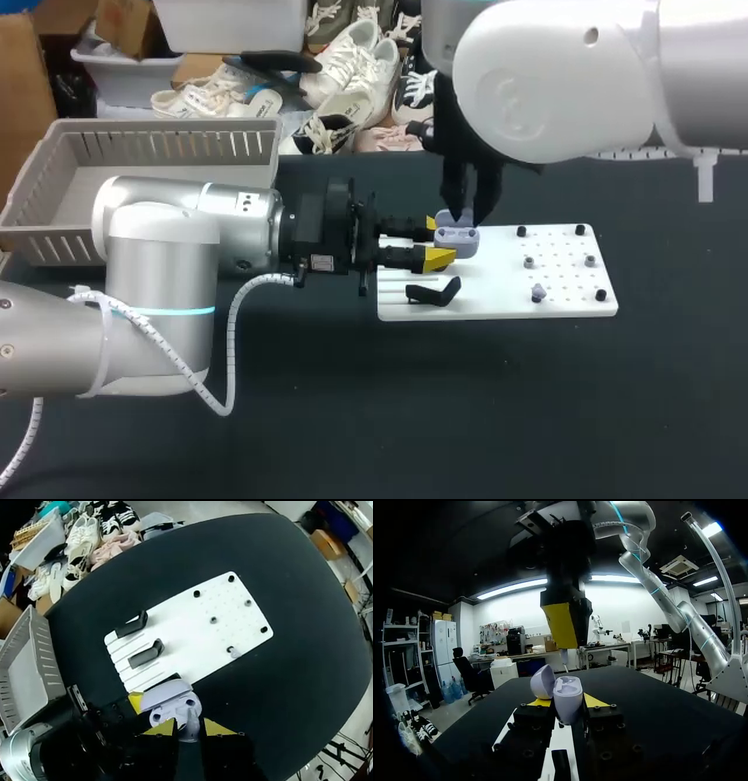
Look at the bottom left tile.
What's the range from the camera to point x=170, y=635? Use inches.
Estimated at 11 in.

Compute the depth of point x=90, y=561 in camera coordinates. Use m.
Roughly 0.56 m.

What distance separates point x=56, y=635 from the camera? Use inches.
Roughly 12 in.

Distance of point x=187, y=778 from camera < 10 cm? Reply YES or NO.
NO.

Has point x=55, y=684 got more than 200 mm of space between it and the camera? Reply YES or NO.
YES.

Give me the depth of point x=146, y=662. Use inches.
Depth: 11 in.

